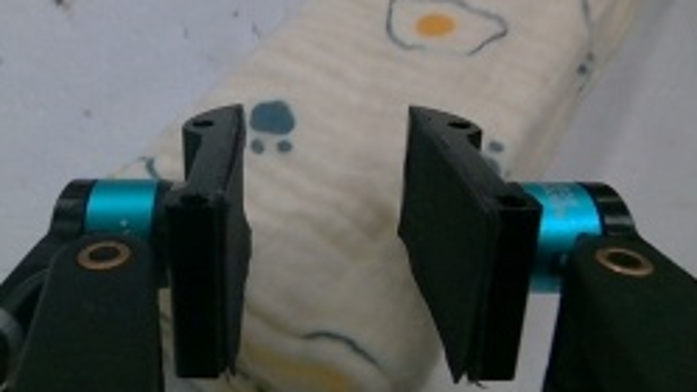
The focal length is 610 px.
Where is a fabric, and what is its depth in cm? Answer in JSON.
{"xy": [468, 26], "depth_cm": 16.2}
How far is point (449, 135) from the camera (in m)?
0.091
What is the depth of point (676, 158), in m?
0.165
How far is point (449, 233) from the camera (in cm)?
8.3
